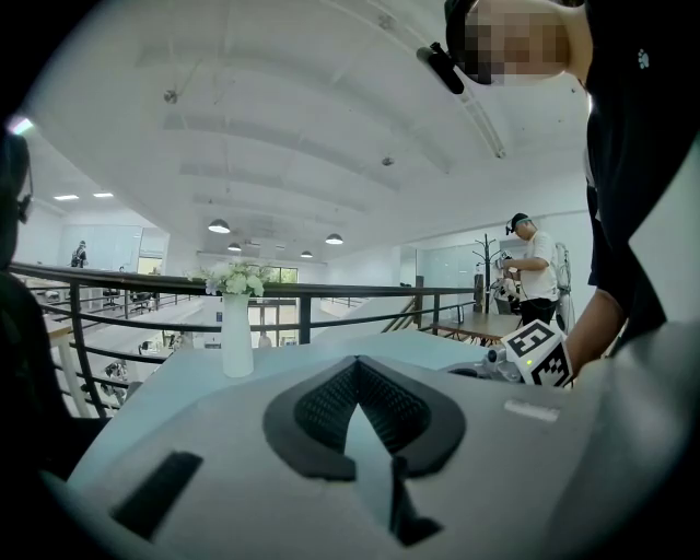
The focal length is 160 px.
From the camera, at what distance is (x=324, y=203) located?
16.424 ft

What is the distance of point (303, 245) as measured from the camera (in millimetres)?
6298

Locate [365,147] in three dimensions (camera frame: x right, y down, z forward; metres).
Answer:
(0.211, -2.707, 2.899)

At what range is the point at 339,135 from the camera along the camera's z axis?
2594 mm

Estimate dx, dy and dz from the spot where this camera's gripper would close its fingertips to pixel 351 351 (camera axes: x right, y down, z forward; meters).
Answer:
(-0.025, 0.261, 0.554)

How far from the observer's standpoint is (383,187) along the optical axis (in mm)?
4285

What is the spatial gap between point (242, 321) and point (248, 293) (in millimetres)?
79

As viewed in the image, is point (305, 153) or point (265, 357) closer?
point (265, 357)

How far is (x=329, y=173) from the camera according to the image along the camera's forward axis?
12.349 feet

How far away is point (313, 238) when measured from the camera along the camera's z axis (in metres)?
6.41

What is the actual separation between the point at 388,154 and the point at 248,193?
3.97 meters

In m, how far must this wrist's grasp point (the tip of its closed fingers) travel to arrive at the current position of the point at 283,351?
0.62

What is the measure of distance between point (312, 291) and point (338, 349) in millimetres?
367

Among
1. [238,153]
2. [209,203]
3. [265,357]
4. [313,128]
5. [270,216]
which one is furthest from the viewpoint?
[270,216]

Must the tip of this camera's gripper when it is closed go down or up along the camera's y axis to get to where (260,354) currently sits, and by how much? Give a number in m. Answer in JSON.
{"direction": "down", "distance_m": 0.235}

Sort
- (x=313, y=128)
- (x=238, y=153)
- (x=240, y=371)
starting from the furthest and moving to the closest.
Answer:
(x=238, y=153)
(x=313, y=128)
(x=240, y=371)

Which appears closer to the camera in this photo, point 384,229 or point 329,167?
point 329,167

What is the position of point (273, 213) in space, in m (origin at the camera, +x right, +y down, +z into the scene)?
(-2.701, -2.113, 4.947)

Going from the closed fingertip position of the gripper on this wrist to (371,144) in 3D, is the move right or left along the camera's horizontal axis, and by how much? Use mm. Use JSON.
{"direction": "right", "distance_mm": 311}

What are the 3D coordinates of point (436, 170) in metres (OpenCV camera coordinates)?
(1.947, -2.581, 3.318)

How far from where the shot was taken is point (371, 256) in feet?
17.78

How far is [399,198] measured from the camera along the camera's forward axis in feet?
14.78

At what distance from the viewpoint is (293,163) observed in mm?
3333

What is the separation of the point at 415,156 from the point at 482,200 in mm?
1747

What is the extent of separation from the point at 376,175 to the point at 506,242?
408.5cm

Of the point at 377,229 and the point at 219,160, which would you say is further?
the point at 377,229

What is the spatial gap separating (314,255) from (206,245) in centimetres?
420.8
